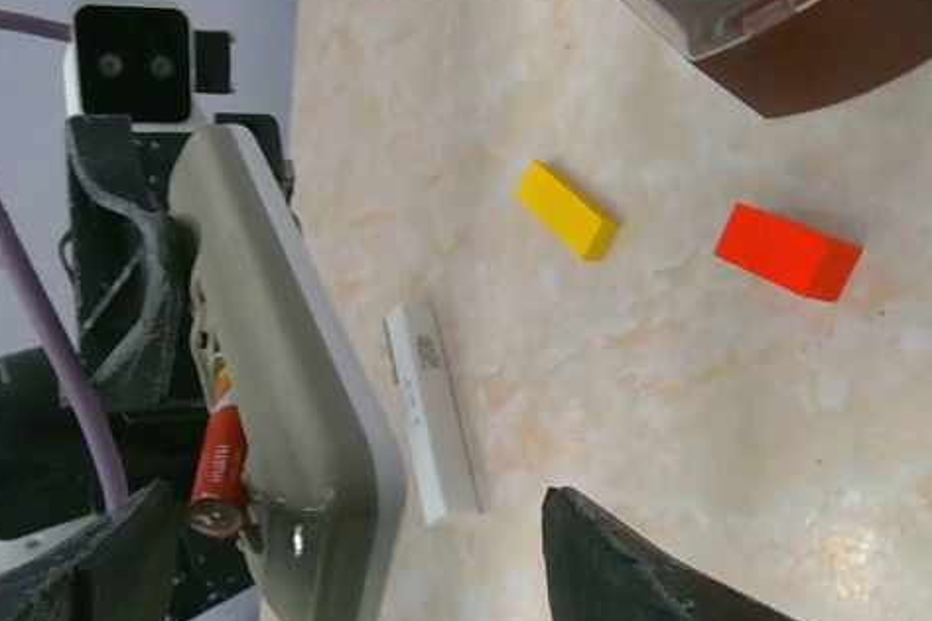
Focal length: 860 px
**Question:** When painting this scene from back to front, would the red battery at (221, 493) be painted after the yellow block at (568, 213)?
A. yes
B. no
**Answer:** A.

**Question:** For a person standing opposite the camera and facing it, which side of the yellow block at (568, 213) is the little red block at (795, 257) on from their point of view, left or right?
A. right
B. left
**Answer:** B.

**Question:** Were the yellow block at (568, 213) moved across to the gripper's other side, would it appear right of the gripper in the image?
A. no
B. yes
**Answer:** A.

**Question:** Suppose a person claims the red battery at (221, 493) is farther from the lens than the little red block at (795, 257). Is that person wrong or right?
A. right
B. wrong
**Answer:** B.

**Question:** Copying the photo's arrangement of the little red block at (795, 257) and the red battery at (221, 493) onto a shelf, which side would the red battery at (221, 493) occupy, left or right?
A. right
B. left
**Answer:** B.

